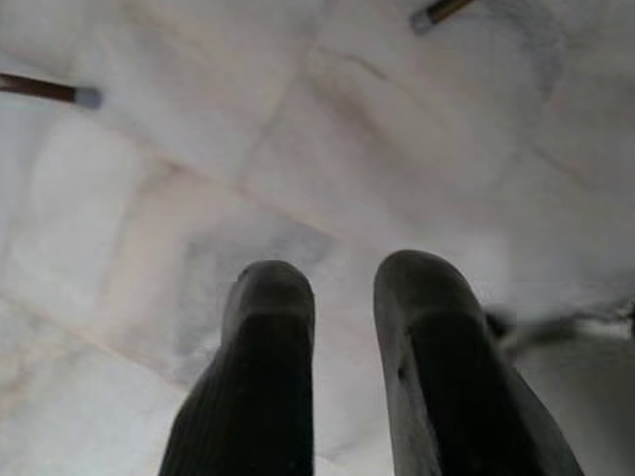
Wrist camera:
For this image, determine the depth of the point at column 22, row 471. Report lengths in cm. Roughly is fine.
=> approx. 69 centimetres
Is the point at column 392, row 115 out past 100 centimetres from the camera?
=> no
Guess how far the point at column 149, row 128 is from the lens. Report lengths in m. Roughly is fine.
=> approx. 0.69 metres
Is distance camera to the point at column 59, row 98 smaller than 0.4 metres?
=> no
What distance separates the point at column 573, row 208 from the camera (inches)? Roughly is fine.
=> approx. 24 inches
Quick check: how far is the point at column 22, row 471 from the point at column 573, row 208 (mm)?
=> approx. 758 millimetres
